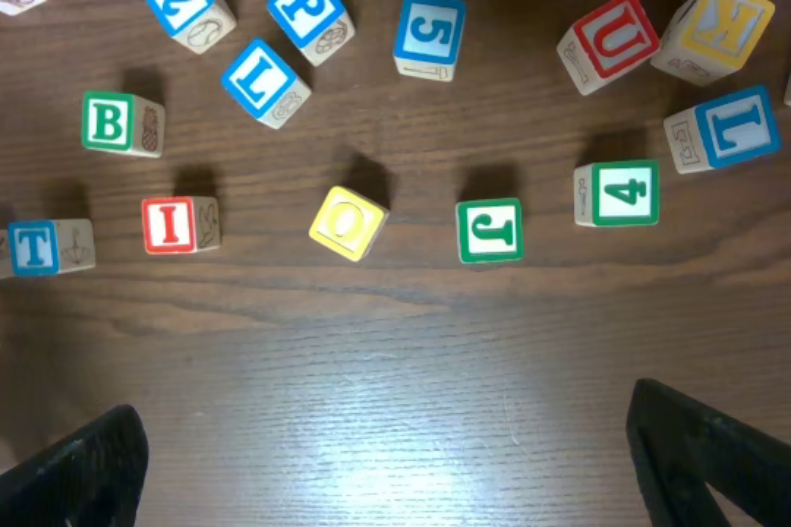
Input: If this image were projected onto a thin screen and watched from in front of the screen, would the yellow-faced cube @ (x=352, y=217) appear to the right or left of the green-faced cube @ (x=615, y=185)?
Options: right | left
Output: left
Input: Which side edge of the image, right or left, would the green-faced cube @ (x=615, y=185) reach if pushed sideways along the longest route out?
Options: left | right
Output: left
